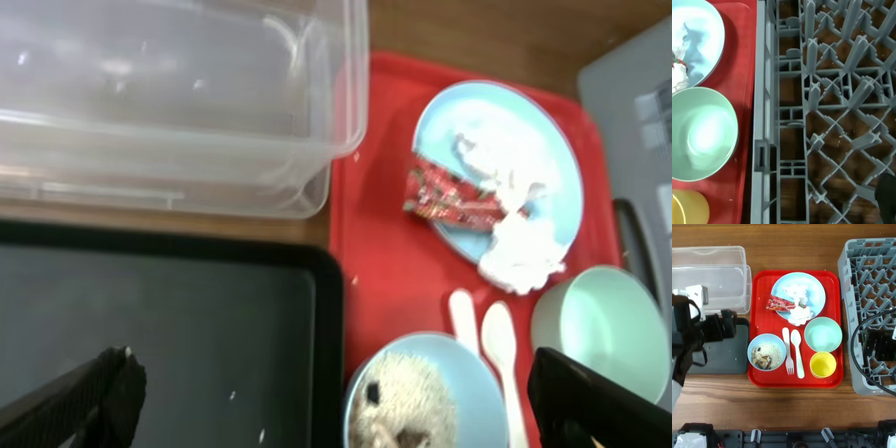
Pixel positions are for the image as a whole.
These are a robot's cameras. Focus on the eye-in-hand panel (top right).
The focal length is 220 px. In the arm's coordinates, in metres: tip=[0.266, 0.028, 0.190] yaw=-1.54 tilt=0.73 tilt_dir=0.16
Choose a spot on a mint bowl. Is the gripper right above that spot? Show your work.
Mint bowl: pixel (694, 134)
Where the gripper would land: (790, 174)
Offset right in the picture ≈ -0.140 m
Offset up in the picture ≈ 0.053 m
Picture right, in the arm's axes = (cos(yaw), sin(yaw)) = (cos(-1.54), sin(-1.54)) = (0.031, -1.000)
Picture up, in the arm's axes = (-sin(yaw), cos(yaw)) = (1.000, 0.031)
Move = offset right * picture right + offset up * picture up = -0.140 * (0.031, -1.000) + 0.053 * (1.000, 0.031) = (0.049, 0.142) m
Target = tip + move = (0.266, 0.028) + (0.049, 0.142) = (0.315, 0.170) m
Distance to move = sqrt(0.049^2 + 0.142^2) = 0.150 m
Lined up (within 0.02 m)? 0.150 >= 0.02, so no
